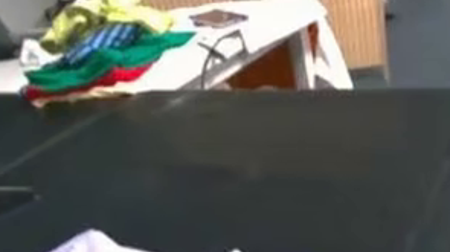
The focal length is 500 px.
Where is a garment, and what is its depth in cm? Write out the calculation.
Pixel: (55, 78)
Opposite edges: (33, 85), (192, 36)
Apparent size = sqrt((192 - 33)^2 + (85 - 36)^2) = 166 px
Physical size: about 31.0 cm
Depth = focal length * physical size / apparent size = 500 * 31.0 / 166 = 93.4 cm
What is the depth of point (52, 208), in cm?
50.9
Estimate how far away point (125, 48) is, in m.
0.915
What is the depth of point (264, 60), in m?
1.336
